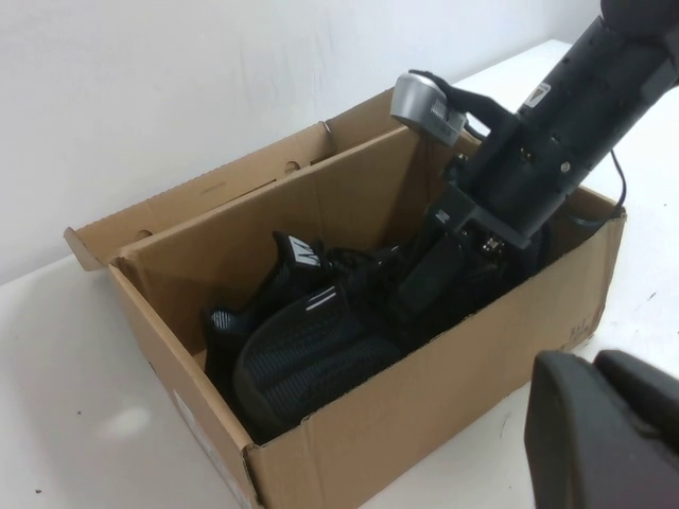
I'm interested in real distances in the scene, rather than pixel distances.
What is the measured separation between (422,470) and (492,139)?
0.237 meters

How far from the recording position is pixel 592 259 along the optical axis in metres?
0.465

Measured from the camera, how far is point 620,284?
59.0 cm

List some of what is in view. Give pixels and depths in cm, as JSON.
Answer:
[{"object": "shoe", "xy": [308, 350], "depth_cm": 43.6}]

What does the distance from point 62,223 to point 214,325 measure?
0.350 meters

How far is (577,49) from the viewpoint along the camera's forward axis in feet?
1.241

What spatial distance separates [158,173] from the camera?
740 mm

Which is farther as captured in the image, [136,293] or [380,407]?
[136,293]

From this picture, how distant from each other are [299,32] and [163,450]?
492mm

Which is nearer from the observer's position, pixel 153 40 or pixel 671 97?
pixel 153 40

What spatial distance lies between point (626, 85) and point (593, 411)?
336 mm

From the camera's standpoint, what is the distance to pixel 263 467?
0.346 m

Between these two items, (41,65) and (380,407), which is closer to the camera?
(380,407)

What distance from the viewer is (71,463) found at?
1.645ft

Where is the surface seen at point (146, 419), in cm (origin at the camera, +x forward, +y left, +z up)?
(52.7, 15.3, -12.3)

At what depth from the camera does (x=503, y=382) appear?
1.591 ft

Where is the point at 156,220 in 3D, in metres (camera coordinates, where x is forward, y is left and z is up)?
(0.696, 0.193, 0.053)

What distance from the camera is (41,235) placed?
0.698m
